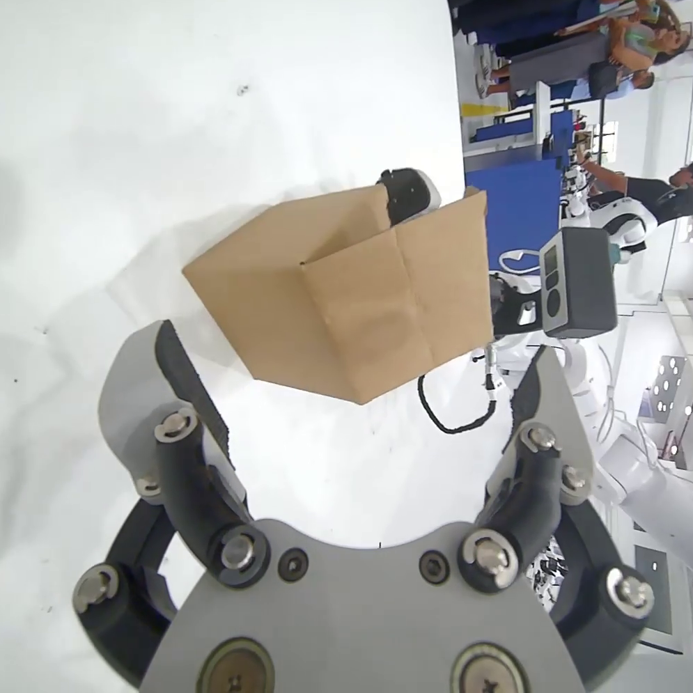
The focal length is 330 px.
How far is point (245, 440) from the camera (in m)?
0.210
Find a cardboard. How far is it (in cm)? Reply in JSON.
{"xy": [331, 301], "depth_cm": 13.7}
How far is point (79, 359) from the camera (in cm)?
13.3
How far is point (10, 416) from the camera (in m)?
0.114
